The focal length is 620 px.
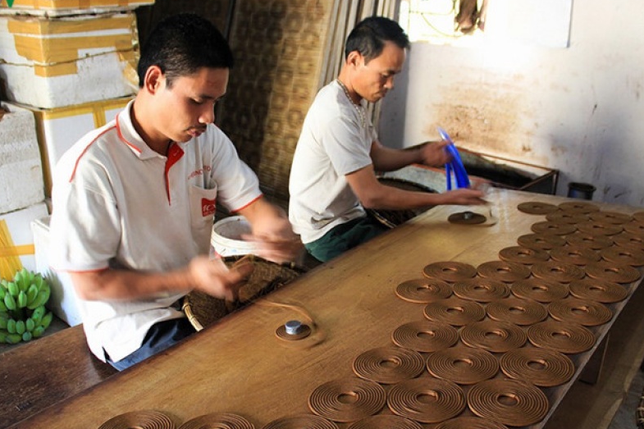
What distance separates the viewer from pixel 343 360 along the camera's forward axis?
1.55m

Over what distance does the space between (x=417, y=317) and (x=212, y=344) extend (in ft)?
1.89

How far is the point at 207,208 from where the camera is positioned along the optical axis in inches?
82.0

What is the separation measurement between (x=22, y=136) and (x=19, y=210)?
39 cm

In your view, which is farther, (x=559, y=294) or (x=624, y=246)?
(x=624, y=246)

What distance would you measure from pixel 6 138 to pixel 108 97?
1.84 ft

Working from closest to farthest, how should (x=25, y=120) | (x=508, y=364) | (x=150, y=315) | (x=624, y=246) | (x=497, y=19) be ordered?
1. (x=508, y=364)
2. (x=150, y=315)
3. (x=624, y=246)
4. (x=25, y=120)
5. (x=497, y=19)

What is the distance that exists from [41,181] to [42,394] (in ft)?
5.99

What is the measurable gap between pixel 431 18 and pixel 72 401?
3533mm

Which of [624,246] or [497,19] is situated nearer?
[624,246]

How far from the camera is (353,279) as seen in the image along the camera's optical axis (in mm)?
1983

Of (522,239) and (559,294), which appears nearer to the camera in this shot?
(559,294)

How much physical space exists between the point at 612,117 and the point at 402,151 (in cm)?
137

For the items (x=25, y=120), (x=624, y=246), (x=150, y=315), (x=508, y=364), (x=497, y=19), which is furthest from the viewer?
(x=497, y=19)

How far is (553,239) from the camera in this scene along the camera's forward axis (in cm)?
229

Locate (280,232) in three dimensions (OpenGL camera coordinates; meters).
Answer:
(-0.14, -0.06, -2.12)

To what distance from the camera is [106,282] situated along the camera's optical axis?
170cm

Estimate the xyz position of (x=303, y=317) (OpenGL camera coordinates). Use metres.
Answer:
(-0.05, -0.29, -1.73)

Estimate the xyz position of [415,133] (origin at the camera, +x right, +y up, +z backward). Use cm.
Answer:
(66, 57, -443)

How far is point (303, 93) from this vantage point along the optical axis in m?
4.02

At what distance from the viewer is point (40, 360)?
6.32 ft

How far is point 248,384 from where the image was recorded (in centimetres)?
145

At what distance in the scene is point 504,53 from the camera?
389 cm
